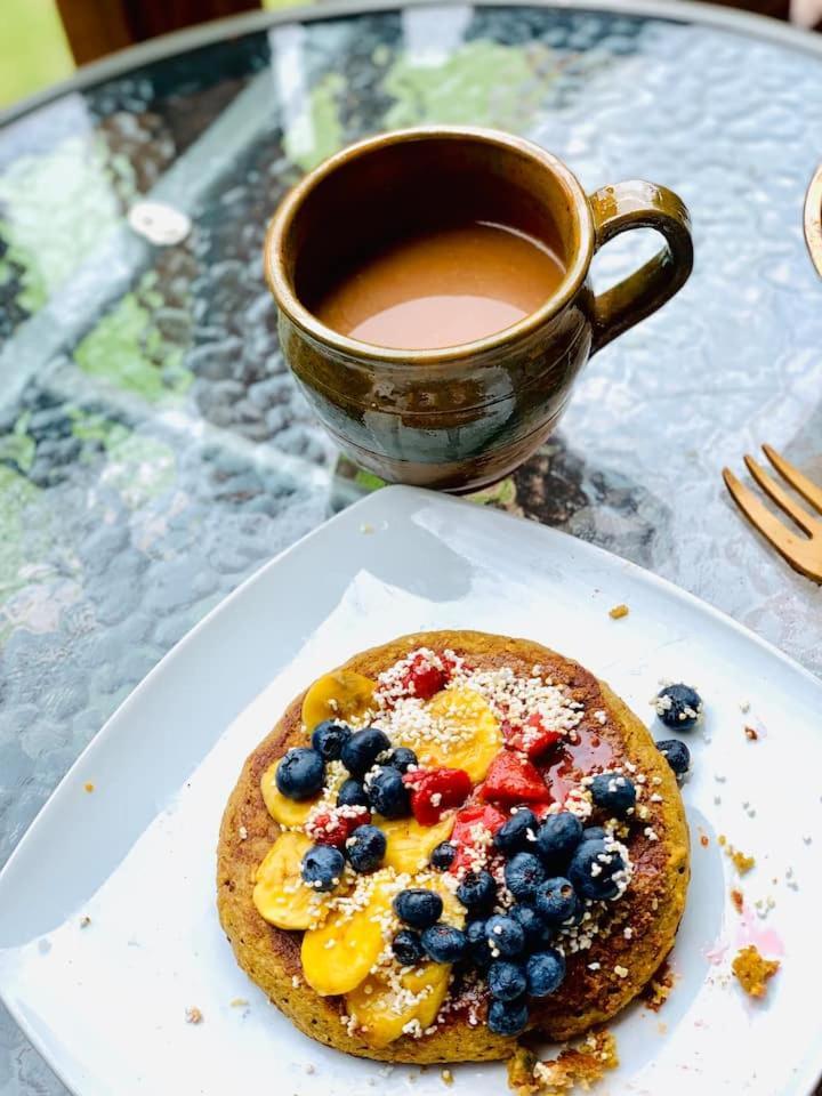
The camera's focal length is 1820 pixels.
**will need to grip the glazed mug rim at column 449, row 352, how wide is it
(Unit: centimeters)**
approx. 10.1cm

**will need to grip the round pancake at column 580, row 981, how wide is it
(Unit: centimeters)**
approx. 13.6cm

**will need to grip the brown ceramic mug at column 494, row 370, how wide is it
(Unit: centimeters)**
approx. 13.2cm

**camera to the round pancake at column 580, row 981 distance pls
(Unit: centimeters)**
approx. 50.9cm

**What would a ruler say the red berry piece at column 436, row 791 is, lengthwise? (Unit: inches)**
approx. 0.7in

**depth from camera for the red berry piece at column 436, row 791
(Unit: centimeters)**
approx. 52.6cm

